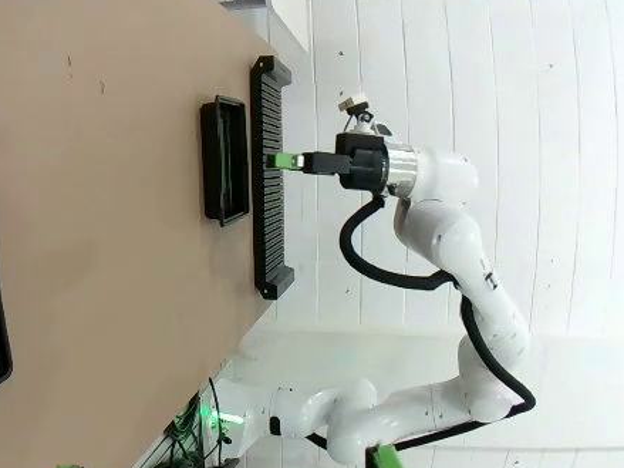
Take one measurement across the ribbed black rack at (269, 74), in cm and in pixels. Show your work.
Physical size ~ 48.4 cm
Opposite edges: (270, 56), (273, 299)
Size in pixels = sqrt((273 - 270)**2 + (299 - 56)**2) = 243 px
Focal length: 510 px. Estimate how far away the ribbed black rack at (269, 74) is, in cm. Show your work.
Depth = focal length * physical size / size in pixels = 510 * 48.4 / 243 = 101.6 cm
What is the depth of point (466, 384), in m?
0.90
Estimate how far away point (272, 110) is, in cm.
99.5
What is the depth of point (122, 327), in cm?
52.4
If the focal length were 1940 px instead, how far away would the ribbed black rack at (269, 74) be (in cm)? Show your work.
Depth = focal length * physical size / size in pixels = 1940 * 48.4 / 243 = 386.4 cm
